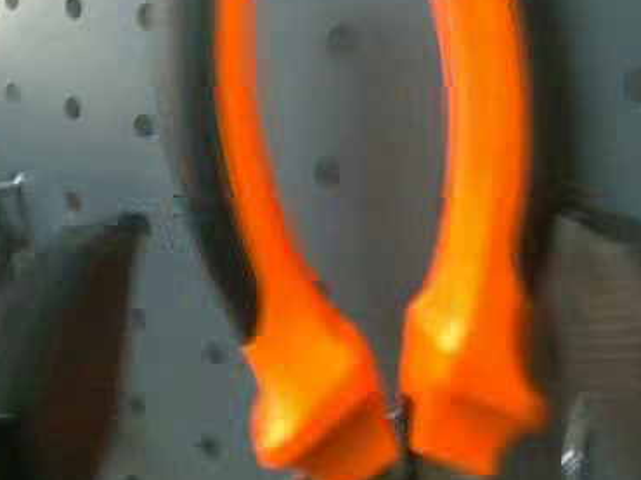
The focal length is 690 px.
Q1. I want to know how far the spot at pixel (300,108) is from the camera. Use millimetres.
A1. It's roughly 139 millimetres from the lens.

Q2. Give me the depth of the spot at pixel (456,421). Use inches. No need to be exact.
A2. 4 inches, roughly.

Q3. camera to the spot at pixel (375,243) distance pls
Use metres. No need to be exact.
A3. Close to 0.14 metres.

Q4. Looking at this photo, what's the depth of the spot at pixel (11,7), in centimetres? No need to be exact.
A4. The depth is 17 centimetres.

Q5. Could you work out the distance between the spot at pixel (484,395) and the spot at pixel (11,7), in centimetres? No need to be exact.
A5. Approximately 16 centimetres.

